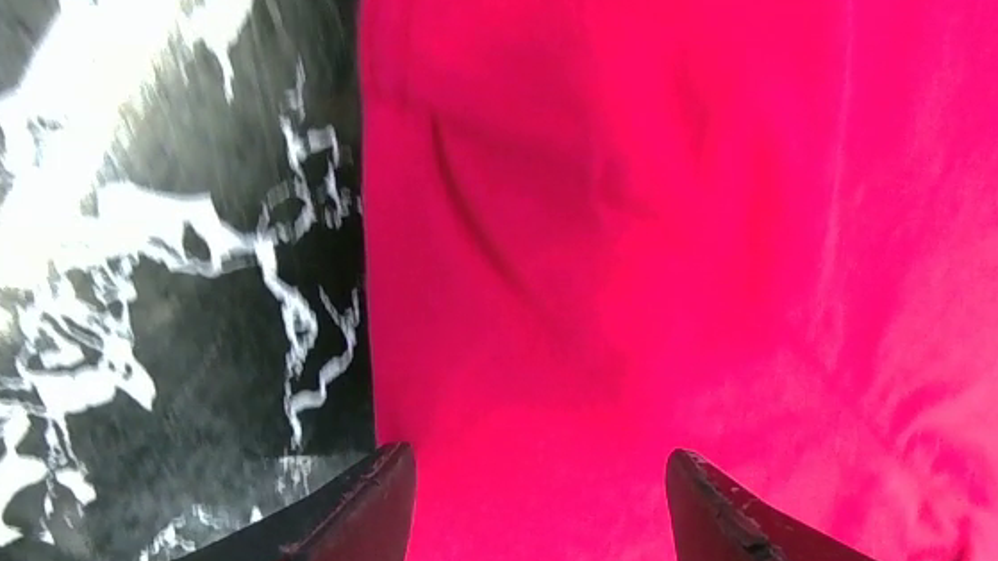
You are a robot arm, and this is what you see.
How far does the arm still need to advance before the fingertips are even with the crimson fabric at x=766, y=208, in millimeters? 45mm
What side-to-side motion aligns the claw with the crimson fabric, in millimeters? Right 49mm
